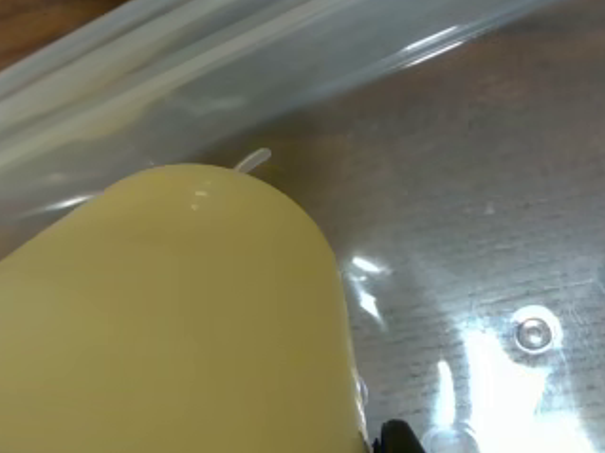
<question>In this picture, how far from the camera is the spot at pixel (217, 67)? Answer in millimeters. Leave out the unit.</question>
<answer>165</answer>
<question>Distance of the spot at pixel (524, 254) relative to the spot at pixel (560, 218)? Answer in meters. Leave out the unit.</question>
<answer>0.013</answer>
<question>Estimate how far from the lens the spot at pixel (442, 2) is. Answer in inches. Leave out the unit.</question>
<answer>5.8</answer>
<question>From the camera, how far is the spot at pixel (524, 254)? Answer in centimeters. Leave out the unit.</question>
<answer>15.9</answer>
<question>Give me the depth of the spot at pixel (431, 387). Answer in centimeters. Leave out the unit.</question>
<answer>17.4</answer>
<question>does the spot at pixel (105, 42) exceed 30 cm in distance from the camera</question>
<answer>No.</answer>
